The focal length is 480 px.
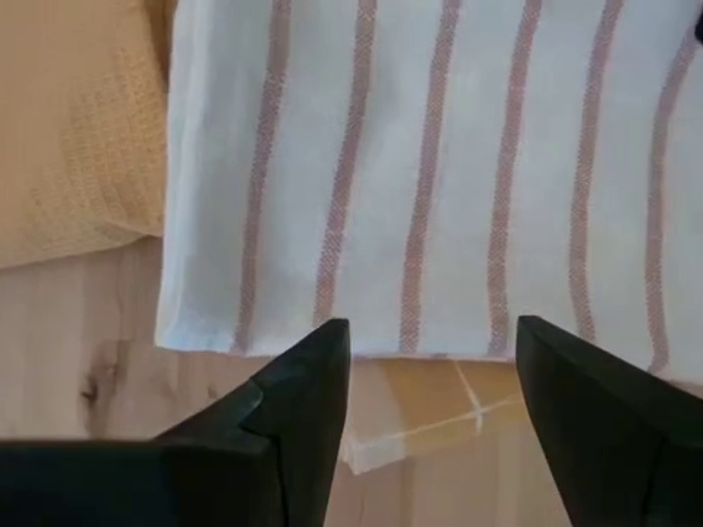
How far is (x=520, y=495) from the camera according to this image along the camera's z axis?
0.675ft

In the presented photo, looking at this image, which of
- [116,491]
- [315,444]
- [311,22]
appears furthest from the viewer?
[311,22]

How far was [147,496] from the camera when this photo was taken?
0.036m

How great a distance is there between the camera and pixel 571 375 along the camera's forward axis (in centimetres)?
7.7

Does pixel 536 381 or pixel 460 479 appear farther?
pixel 460 479

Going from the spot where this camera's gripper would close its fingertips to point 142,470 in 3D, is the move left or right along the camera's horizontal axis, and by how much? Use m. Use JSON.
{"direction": "left", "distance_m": 0.034}

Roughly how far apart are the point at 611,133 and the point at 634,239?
0.146 feet

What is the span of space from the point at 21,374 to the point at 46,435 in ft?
0.086

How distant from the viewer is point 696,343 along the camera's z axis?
0.187 meters

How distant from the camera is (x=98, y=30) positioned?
194 millimetres

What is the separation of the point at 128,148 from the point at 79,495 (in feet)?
0.583

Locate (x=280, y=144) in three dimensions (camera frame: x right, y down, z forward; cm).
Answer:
(-2.5, -4.3, 17.2)

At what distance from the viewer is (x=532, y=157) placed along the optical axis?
187 millimetres

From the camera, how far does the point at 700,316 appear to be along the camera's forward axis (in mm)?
187

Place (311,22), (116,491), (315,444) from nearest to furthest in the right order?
(116,491) → (315,444) → (311,22)

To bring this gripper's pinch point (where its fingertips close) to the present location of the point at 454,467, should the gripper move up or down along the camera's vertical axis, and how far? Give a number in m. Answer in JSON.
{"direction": "down", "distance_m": 0.071}

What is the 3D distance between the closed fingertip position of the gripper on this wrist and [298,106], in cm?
10.5

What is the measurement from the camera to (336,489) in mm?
201

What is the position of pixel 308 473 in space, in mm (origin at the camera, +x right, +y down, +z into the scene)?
(-7, 34, 77)

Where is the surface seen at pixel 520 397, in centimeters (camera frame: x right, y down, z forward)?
(7.6, 6.0, 20.7)

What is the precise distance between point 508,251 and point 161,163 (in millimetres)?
139

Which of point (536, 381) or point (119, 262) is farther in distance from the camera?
point (119, 262)

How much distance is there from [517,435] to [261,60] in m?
0.185

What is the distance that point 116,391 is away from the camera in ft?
0.646

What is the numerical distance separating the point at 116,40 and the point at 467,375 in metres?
0.199

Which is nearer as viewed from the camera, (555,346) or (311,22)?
(555,346)

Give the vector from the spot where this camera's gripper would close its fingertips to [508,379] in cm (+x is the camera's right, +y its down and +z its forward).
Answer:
(5.2, 3.3, 9.9)
